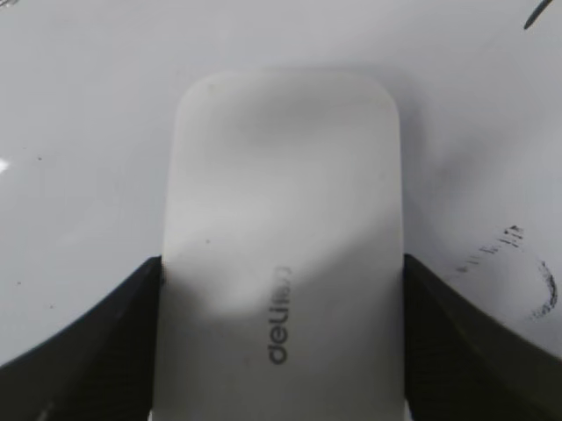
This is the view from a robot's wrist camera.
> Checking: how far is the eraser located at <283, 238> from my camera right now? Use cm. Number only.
10.8
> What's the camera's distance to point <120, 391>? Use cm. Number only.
8.1
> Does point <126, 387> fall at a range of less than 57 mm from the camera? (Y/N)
N.
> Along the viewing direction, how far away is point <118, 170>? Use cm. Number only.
16.0
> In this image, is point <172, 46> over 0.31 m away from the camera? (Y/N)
N.
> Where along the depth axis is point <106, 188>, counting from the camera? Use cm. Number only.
15.9
